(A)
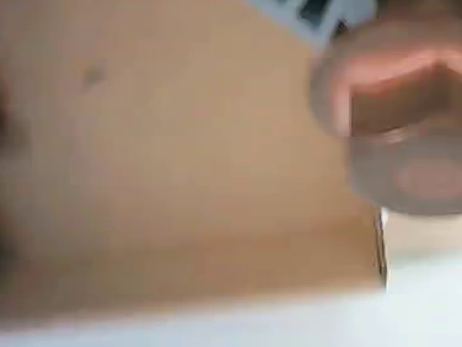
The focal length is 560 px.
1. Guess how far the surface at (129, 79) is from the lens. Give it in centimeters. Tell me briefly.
About 36.1 centimetres from the camera.
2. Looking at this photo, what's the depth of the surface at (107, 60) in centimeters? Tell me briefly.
Roughly 35.7 centimetres from the viewpoint.
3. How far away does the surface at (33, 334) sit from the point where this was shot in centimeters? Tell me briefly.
38.4 centimetres.
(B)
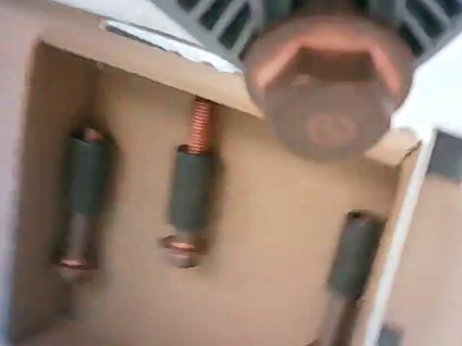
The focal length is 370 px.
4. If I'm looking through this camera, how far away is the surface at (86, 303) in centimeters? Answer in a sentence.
That's 29.4 centimetres.
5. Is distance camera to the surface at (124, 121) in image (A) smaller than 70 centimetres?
yes
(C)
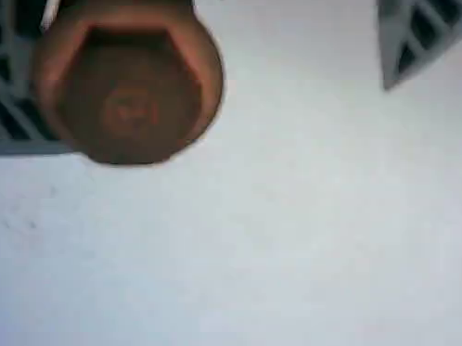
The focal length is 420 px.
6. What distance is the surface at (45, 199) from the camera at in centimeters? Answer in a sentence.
It's about 17.4 centimetres away.
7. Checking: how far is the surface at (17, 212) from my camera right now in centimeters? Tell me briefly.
About 16.8 centimetres.
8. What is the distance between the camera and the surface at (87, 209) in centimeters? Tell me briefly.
17.8 centimetres or so.
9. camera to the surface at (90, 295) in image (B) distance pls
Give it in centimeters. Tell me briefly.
Looks like 29.3 centimetres.
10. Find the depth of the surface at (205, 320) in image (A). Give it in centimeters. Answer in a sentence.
The camera is 38.1 centimetres from the surface at (205, 320) in image (A).
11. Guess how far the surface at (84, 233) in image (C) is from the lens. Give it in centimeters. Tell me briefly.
Depth: 17.5 centimetres.
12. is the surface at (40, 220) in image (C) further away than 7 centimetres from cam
yes
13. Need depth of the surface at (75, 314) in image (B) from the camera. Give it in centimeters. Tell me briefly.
29.7 centimetres from the camera.
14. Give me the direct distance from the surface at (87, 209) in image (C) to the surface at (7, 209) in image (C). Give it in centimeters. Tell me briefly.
Roughly 3.0 centimetres.
